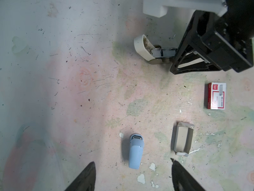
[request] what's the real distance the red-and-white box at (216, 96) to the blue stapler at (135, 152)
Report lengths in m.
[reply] Approximately 0.193m.
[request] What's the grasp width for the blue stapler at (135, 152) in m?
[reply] Approximately 0.026m.
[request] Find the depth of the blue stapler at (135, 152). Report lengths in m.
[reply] Approximately 0.202m.
